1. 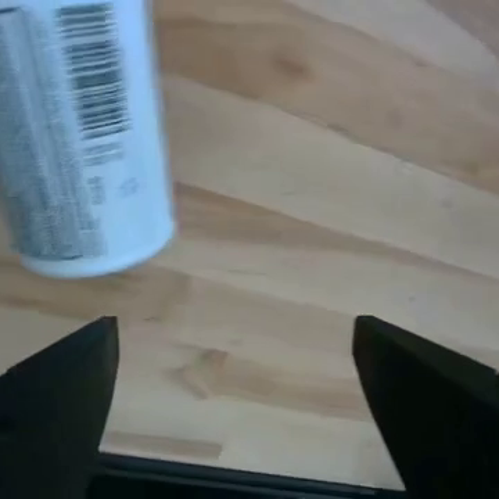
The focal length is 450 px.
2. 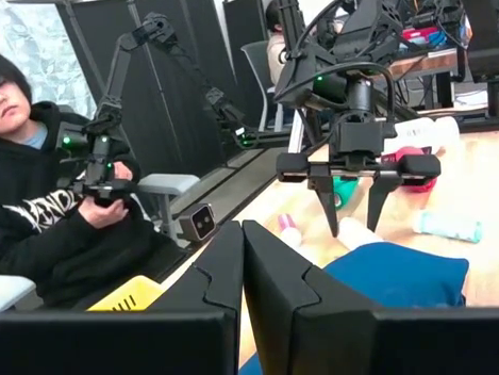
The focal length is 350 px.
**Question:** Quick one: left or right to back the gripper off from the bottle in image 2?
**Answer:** left

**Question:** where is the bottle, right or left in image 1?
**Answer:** left

